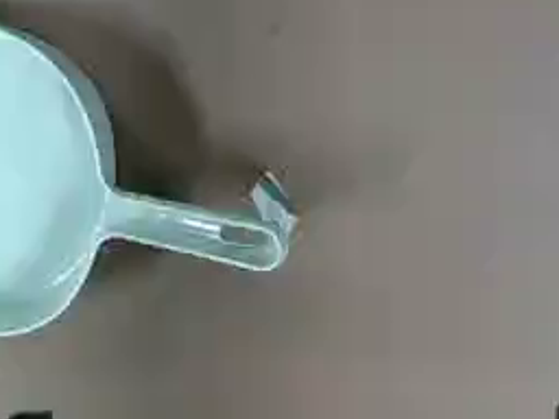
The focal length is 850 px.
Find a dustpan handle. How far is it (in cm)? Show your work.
Location: (230, 238)
Opposite edges: (103, 223), (293, 223)
Size in the image = 293 − 103 = 190 px
Actual size ≈ 12.8 cm
Depth = focal length × actual size ÷ size in the image = 850 × 12.8 ÷ 190 = 57.3 cm
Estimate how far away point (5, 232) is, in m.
0.614
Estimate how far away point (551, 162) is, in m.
0.598
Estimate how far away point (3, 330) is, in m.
0.597
